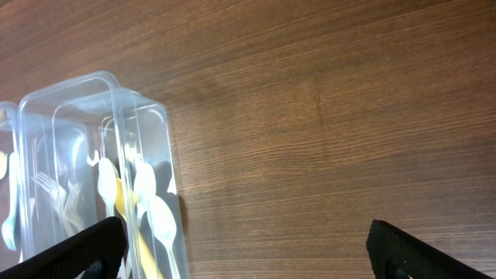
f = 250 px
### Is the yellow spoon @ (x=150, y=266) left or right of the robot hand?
Left, that's it.

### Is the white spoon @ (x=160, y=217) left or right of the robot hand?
Left, that's it.

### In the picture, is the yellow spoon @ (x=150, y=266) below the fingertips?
Yes.

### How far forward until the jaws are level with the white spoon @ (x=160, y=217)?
Something like 16.6 centimetres.

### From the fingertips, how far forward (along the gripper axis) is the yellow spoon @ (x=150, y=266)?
14.5 centimetres in the pointing direction.

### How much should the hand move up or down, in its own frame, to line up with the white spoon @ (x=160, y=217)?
The up/down offset of the white spoon @ (x=160, y=217) from the tool axis, in the gripper's own frame, is 14.4 centimetres down.

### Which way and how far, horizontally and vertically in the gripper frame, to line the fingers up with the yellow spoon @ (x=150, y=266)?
Move the gripper 12.0 centimetres left and 20.4 centimetres down.

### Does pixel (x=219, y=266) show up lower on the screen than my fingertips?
Yes.

